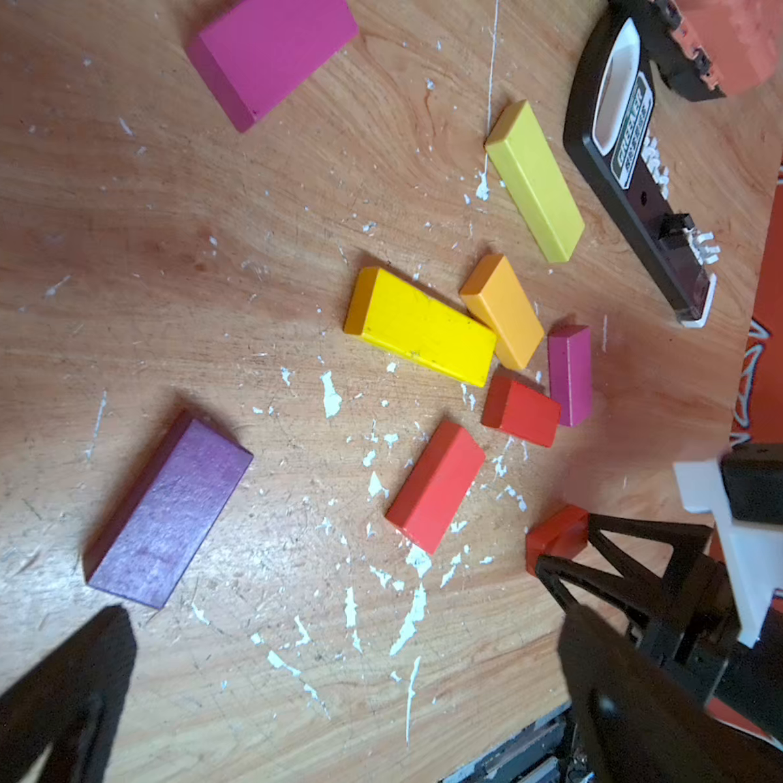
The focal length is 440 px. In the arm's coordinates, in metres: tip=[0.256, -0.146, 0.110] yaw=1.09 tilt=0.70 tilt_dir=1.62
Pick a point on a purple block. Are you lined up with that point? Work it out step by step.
Purple block: pixel (171, 508)
Spot straight below the gripper: (214, 503)
Offset right in the image ≈ -0.015 m
Offset up in the image ≈ 0.002 m
Image right, in the arm's axes = (cos(yaw), sin(yaw)) = (cos(1.09), sin(1.09)) = (0.462, 0.887)
Image up, in the arm's axes = (-sin(yaw), cos(yaw)) = (-0.887, 0.462)
Move = offset right · image right + offset up · image up = -0.015 · (0.462, 0.887) + 0.002 · (-0.887, 0.462) = (-0.009, -0.012) m
Target = tip + move = (0.256, -0.146) + (-0.009, -0.012) = (0.247, -0.158) m
Length of the move = √((-0.009)² + (-0.012)²) = 0.015 m
Lined up (within 0.02 m)? 0.015 < 0.02, so yes
